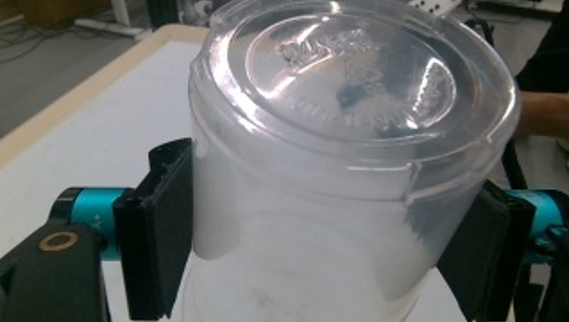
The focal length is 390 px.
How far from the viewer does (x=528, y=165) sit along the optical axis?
1488mm

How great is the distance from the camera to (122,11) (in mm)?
2124

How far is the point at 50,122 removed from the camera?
0.492 meters

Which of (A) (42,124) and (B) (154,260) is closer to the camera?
(B) (154,260)

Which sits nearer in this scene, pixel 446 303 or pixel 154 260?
pixel 154 260

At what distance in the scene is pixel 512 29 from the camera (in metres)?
2.477

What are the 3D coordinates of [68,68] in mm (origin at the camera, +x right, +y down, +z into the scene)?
(-1079, -461, 1895)

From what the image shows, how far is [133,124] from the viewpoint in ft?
1.588

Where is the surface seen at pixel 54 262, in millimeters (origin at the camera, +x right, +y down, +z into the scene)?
(-37, 16, 61)

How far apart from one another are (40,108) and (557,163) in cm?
209.4

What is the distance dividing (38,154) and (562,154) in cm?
175.2

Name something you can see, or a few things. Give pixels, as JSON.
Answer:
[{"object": "clear cup", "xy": [348, 190]}]

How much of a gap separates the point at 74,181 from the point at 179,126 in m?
0.139

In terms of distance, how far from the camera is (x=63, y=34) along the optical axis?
2.210 meters

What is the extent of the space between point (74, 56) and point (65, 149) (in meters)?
1.854

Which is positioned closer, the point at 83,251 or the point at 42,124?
the point at 83,251

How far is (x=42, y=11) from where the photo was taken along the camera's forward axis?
7.211 ft

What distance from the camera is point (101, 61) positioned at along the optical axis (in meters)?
1.952
